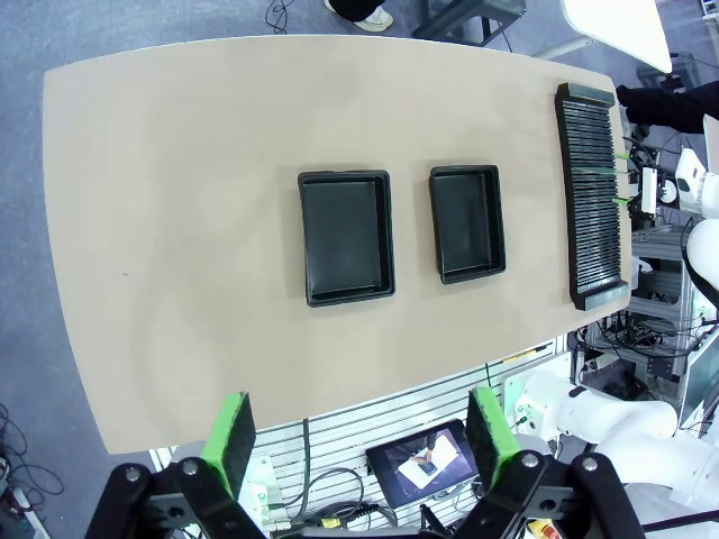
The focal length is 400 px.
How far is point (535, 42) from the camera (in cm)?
180.5
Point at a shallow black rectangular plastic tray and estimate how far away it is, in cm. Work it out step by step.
Pixel: (345, 204)
Edge pixels: (343, 172), (352, 300)
Apparent span = √((352 - 343)² + (300 - 172)²) = 128 px
Physical span ≈ 18.8 cm
Depth = focal length × physical span / apparent span = 400 × 18.8 / 128 = 58.8 cm
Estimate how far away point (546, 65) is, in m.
0.713
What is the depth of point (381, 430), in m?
0.837
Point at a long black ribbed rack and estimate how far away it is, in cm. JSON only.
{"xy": [582, 107], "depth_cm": 73.3}
